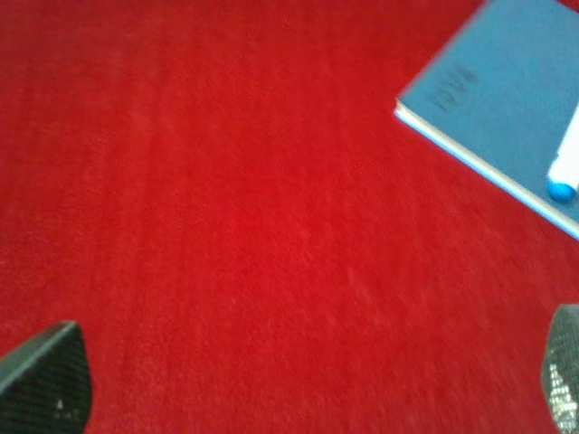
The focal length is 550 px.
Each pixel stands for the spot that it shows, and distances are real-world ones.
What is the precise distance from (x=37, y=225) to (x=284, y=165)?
7.31 inches

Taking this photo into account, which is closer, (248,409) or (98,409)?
(98,409)

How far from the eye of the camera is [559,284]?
36.2 centimetres

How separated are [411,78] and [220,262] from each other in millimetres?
206

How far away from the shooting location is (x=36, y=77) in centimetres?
45.6

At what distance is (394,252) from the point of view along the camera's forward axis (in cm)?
37.8

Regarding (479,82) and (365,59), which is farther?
(365,59)

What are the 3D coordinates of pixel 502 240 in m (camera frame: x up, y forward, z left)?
(-0.013, 0.377, -0.141)

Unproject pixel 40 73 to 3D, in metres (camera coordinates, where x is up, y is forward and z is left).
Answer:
(0.121, 0.457, 0.210)

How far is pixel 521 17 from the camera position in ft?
1.39

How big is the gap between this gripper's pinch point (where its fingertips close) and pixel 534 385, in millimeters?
46

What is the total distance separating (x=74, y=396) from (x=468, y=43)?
1.316 feet

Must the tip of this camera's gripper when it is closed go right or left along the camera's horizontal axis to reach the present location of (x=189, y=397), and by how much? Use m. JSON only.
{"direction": "left", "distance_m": 0.070}

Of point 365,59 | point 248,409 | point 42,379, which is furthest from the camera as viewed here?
point 365,59

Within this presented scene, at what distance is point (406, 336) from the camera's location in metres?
0.36

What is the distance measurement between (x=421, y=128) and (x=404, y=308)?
135 mm

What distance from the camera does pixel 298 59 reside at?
17.56 inches

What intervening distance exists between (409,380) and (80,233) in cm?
25.0

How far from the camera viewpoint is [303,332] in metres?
0.36

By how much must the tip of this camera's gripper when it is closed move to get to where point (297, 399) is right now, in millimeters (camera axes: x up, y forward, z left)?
(-82, 222, 2)

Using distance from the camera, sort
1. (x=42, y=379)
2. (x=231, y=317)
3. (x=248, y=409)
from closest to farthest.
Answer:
1. (x=42, y=379)
2. (x=248, y=409)
3. (x=231, y=317)

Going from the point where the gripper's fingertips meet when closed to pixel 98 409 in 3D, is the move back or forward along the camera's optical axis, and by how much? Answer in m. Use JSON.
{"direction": "back", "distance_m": 0.028}

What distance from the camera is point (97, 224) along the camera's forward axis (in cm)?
40.2

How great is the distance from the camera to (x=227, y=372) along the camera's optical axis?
0.35 metres

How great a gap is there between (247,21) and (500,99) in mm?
215

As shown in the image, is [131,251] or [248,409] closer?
[248,409]

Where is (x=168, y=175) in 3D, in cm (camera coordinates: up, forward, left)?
(3.4, 41.3, 9.5)
